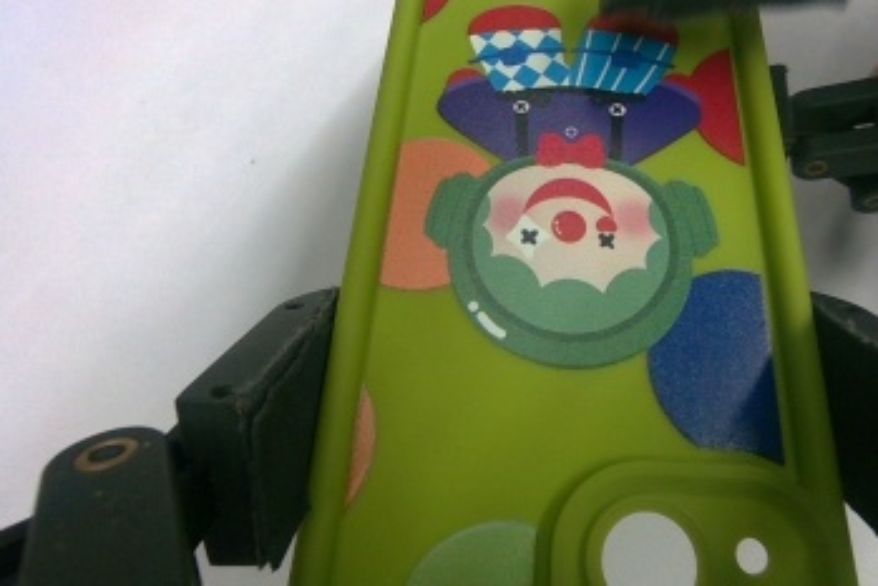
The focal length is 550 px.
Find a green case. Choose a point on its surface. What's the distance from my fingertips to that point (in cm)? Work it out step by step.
Where the fingertips would meet: at (559, 320), depth ≈ 11.4 cm
Green case: at (574, 406), depth ≈ 7.4 cm
Ahead = object depth − fingertip depth = 7.4 − 11.4 = -4.0 cm
Right of the fingertips ≈ -0.1 cm
Down from the fingertips ≈ 0.9 cm
Total distance = √(ahead² + right² + down²) = √((-4.0)² + (-0.1)² + 0.9²) = 4.1 cm
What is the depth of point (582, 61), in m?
0.094
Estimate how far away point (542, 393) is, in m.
0.075
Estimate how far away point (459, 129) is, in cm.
8.9
